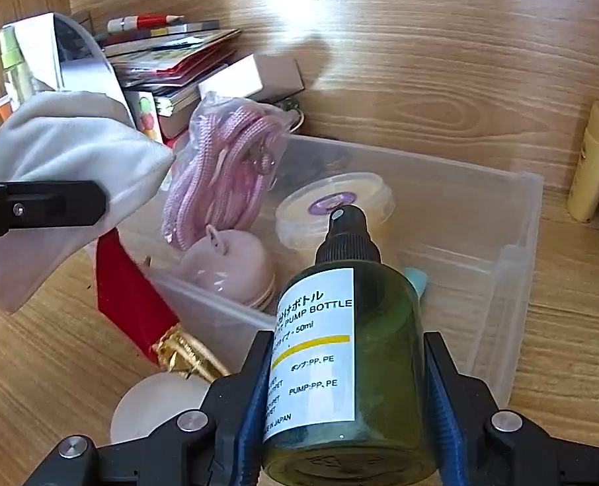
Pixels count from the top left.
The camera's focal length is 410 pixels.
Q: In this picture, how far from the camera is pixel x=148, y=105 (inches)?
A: 13.8
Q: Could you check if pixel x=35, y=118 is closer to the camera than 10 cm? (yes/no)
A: no
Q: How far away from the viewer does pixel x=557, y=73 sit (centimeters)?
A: 27.4
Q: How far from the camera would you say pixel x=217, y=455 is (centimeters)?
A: 7.1
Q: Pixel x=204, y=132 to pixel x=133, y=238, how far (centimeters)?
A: 15.5
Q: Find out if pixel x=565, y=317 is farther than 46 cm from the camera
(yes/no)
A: no
